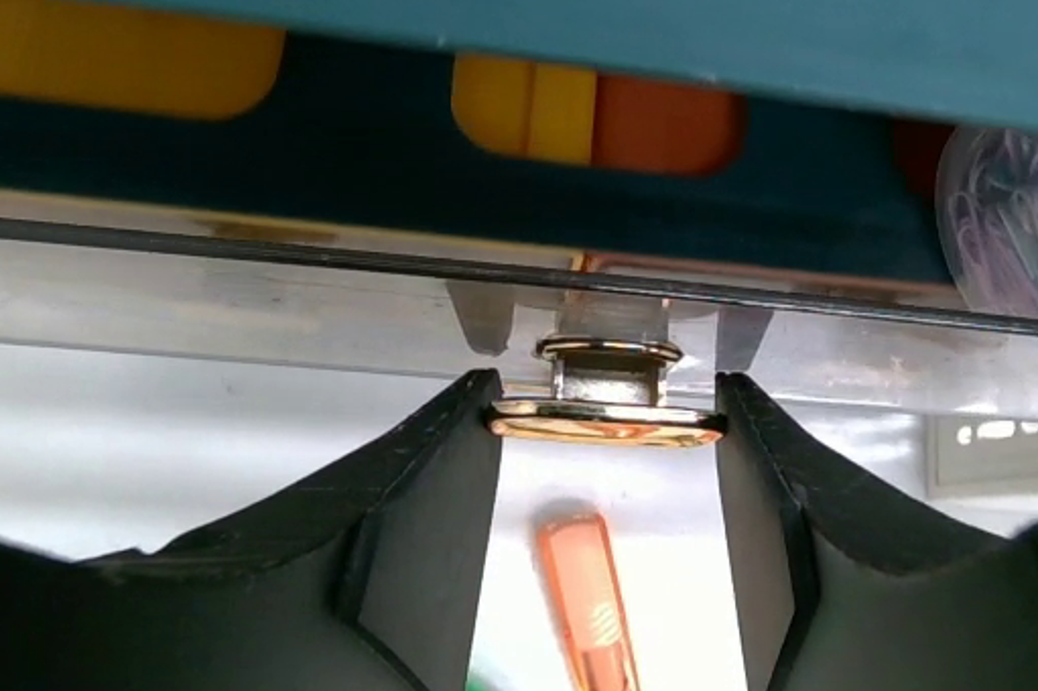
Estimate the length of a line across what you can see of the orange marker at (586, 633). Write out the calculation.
Physical size: about 2.3 cm
Endpoints: (562, 639), (624, 625)
Apparent size = sqrt((624 - 562)^2 + (639 - 625)^2) = 64 px
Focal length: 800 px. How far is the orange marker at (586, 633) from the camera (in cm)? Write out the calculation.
Depth = focal length * physical size / apparent size = 800 * 2.3 / 64 = 28.7 cm
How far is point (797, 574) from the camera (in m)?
0.072
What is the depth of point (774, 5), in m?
0.115
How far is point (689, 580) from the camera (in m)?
0.316
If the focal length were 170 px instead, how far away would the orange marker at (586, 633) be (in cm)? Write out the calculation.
Depth = focal length * physical size / apparent size = 170 * 2.3 / 64 = 6.1 cm
